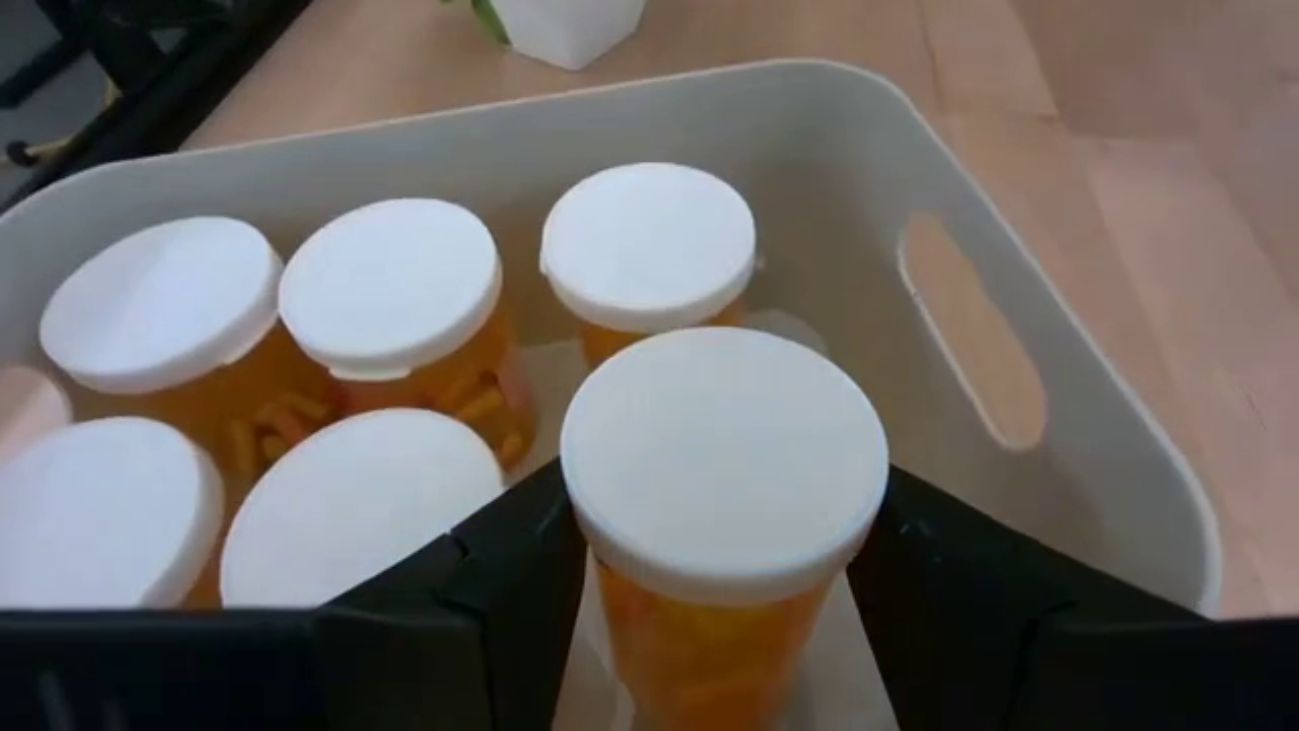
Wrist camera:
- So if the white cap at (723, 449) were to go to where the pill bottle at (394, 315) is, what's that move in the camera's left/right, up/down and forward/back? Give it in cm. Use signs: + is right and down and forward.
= [-6.5, -2.3, 4.8]
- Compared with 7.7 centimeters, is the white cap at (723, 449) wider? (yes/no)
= no
